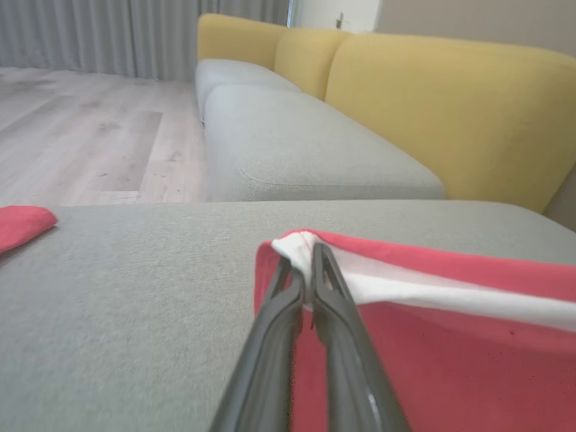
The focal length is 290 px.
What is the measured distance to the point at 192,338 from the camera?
219 millimetres

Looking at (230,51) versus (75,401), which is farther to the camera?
(230,51)

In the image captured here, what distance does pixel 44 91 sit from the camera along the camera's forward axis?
7.400 feet

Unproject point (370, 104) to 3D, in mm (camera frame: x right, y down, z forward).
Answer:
(334, -451, 1181)

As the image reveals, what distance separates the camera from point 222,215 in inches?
15.21

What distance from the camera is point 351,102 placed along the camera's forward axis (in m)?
1.33

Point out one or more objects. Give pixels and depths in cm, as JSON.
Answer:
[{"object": "mustard-yellow backrest", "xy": [450, 114], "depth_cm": 79.0}, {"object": "pale wood-grain floor", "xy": [42, 138], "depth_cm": 149.3}]

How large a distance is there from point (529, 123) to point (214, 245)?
0.74 metres

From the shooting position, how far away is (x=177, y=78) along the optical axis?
3.35m

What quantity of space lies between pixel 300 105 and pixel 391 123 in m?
0.36

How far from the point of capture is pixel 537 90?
604mm

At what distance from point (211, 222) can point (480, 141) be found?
696mm

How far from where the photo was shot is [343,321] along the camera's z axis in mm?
71

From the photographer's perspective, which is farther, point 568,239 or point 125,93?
point 125,93

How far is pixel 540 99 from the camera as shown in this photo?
1.985 feet

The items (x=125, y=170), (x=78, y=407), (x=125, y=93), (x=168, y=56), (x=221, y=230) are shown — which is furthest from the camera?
(x=168, y=56)

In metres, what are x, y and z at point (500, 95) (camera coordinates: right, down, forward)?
(0.500, -0.287, 0.659)

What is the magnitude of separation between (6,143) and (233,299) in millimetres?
1746
